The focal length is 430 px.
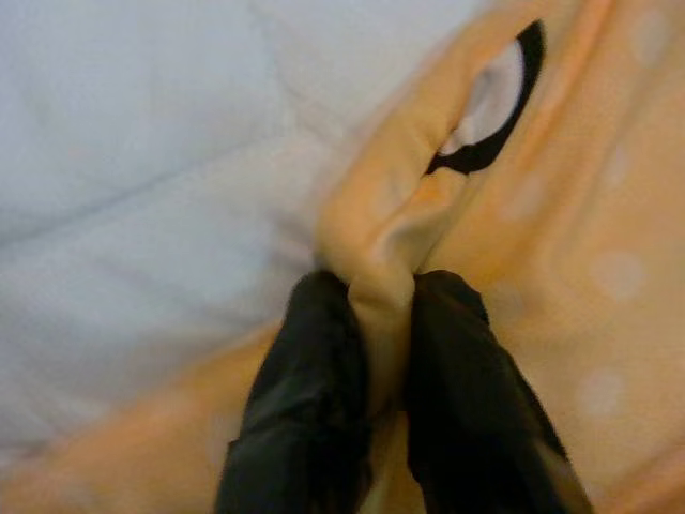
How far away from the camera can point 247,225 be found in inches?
3.54

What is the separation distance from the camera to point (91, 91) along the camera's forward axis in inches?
3.23

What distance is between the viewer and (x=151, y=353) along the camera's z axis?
0.088 metres

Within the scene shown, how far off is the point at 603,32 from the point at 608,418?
0.079m

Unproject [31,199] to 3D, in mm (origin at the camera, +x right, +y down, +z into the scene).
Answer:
(-57, -10, 81)

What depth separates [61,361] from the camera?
87 mm

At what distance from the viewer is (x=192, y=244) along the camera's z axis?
8.9cm

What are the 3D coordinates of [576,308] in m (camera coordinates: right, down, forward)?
(0.048, 0.011, 0.089)

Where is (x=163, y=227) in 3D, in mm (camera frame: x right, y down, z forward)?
(-36, -5, 89)

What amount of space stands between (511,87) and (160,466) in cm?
10.4

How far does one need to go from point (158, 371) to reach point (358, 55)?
0.077 meters

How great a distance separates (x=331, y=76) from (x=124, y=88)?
40 millimetres

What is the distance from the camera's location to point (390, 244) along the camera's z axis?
82 mm

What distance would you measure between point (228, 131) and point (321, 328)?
0.153 ft

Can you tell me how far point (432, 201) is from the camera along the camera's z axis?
0.291ft

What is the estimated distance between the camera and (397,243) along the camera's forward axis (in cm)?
8.3

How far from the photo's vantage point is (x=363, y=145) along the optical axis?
0.091 meters
